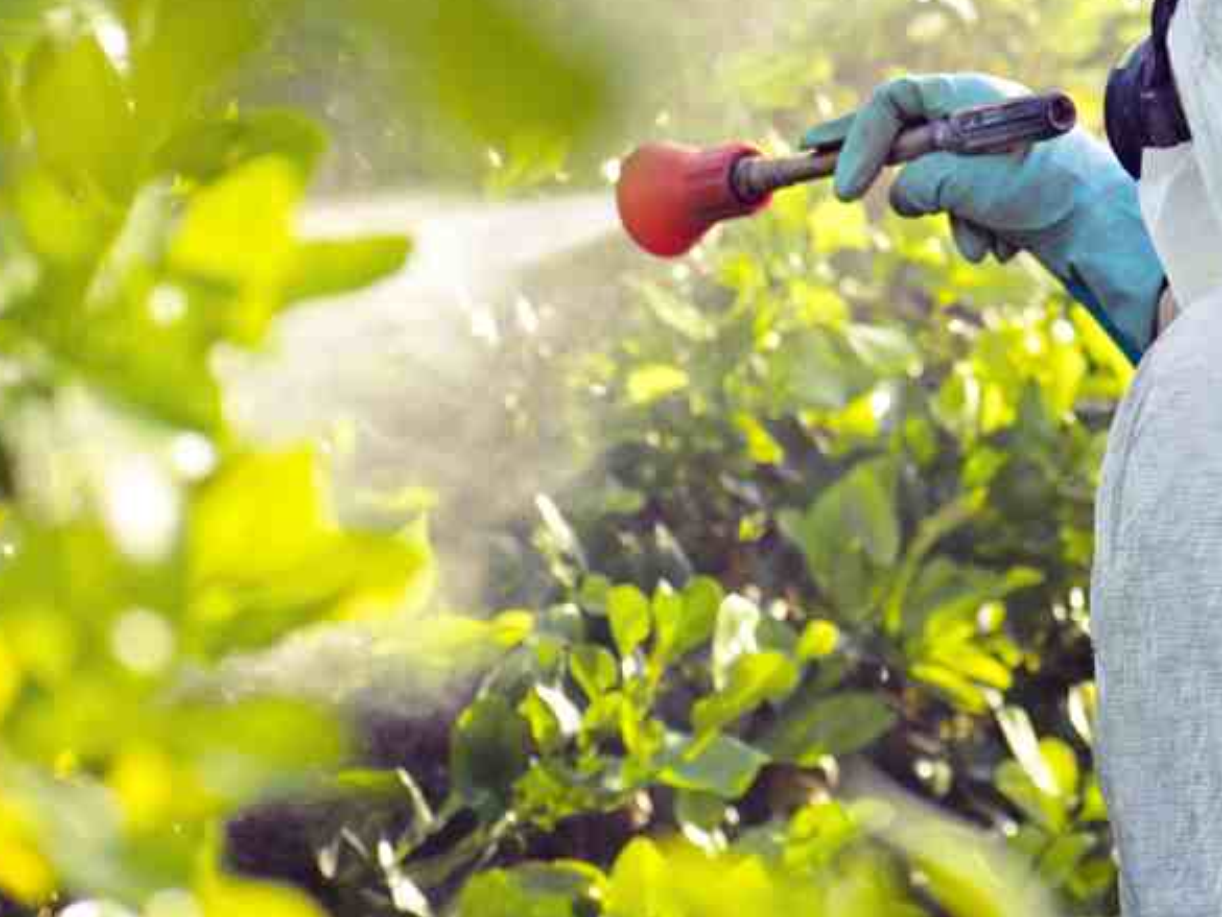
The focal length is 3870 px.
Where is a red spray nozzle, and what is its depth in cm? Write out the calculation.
Position in the image: (679, 195)
Edges: (619, 212), (757, 153)
Size in pixels = √((757 - 619)² + (212 - 153)²) = 150 px
Physical size ≈ 8.8 cm
Depth = focal length × physical size / size in pixels = 3870 × 8.8 / 150 = 227.0 cm
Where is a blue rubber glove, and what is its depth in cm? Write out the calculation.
Position in the image: (1014, 199)
Edges: (855, 111), (1164, 287)
Size in pixels = √((1164 - 855)² + (287 - 111)²) = 356 px
Physical size ≈ 21.7 cm
Depth = focal length × physical size / size in pixels = 3870 × 21.7 / 356 = 235.9 cm
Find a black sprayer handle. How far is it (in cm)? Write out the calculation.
Position in the image: (926, 138)
Edges: (732, 182), (1076, 109)
Size in pixels = √((1076 - 732)² + (182 - 109)²) = 352 px
Physical size ≈ 20.1 cm
Depth = focal length × physical size / size in pixels = 3870 × 20.1 / 352 = 221.0 cm
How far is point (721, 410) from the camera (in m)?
2.581
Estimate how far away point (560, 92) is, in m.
1.154
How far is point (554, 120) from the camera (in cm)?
115.6
